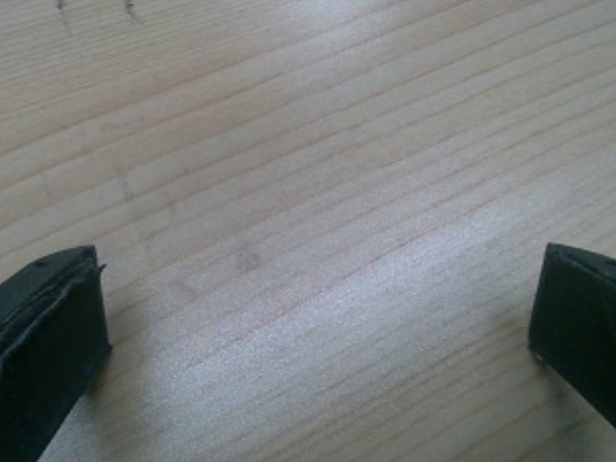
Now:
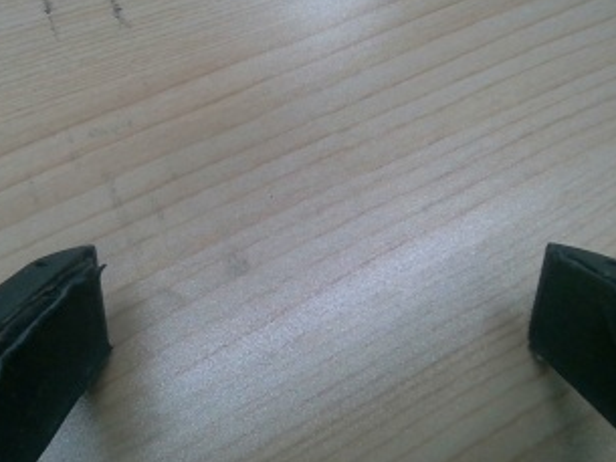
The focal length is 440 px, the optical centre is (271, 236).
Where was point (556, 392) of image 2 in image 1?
[566, 388]
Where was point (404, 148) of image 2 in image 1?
[415, 145]
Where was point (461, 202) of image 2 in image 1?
[472, 199]
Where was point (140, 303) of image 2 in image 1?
[151, 296]
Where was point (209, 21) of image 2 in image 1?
[220, 17]
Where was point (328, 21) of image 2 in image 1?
[339, 18]
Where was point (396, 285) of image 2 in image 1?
[407, 281]
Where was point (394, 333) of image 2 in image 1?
[405, 328]
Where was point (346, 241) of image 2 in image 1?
[357, 236]
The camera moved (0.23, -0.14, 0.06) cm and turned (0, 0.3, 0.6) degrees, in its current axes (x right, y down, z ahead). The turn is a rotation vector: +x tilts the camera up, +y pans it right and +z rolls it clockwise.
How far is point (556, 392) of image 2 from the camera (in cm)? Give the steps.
Match in image 1: (566, 388)
Lens distortion: small
With the camera's turn undone = (566, 388) rotated by (0, -0.3, -0.6) degrees = (564, 384)
Shift in x = 564 − 556 = 8 px, too small to triangulate
Depth by eye ≈ 9.4 cm
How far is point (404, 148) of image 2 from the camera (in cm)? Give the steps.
Match in image 1: (415, 145)
Lens distortion: small
With the camera's turn undone = (415, 145) rotated by (0, -0.3, -0.6) degrees = (411, 144)
Shift in x = 411 − 404 = 7 px, too small to triangulate
Depth by eye ≈ 12.1 cm
